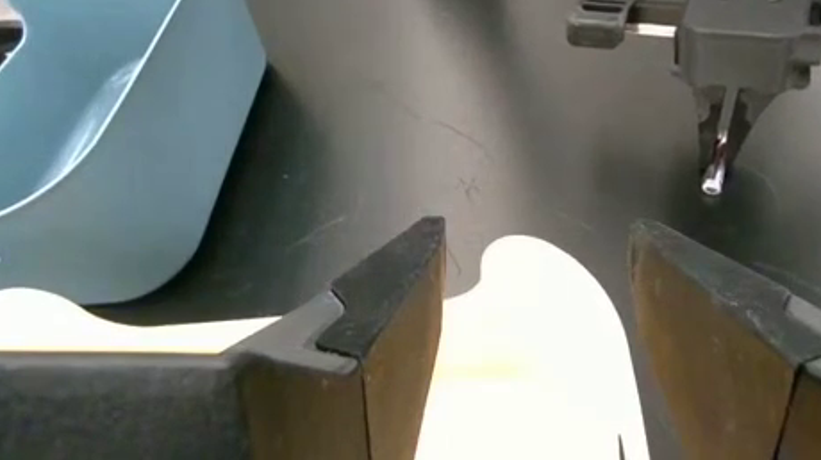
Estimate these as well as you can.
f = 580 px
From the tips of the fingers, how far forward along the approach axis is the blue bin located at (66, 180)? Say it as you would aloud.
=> Sixteen centimetres
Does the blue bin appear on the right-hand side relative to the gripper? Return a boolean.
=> False
